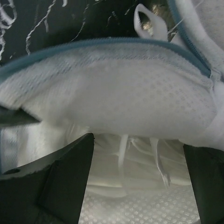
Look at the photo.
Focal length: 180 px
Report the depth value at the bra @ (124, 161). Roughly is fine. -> Roughly 14 cm.
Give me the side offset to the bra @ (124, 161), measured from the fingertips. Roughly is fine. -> Left: 1 cm.
